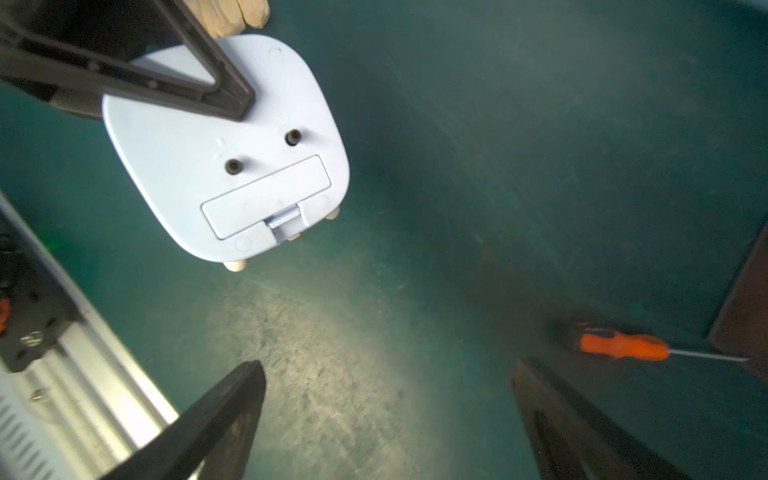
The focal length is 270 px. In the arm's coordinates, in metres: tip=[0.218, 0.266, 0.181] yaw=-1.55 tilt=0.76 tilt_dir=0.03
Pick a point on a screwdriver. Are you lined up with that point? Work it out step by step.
Screwdriver: at (604, 341)
Where the gripper would land, going straight down: (391, 339)
Gap right in the image ≈ 0.190 m
Gap up in the image ≈ 0.001 m
Image right, in the arm's axes = (cos(yaw), sin(yaw)) = (cos(-1.55), sin(-1.55)) = (0.021, -1.000)
Image up, in the arm's axes = (-sin(yaw), cos(yaw)) = (1.000, 0.021)
Move = gap right × image right + gap up × image up = 0.190 × (0.021, -1.000) + 0.001 × (1.000, 0.021) = (0.005, -0.190) m
New position = tip + move = (0.218, 0.266) + (0.005, -0.190) = (0.223, 0.076) m
Distance to move = √(0.005² + (-0.190)²) = 0.190 m
Lined up (within 0.02 m)? 0.190 ≥ 0.02, so no
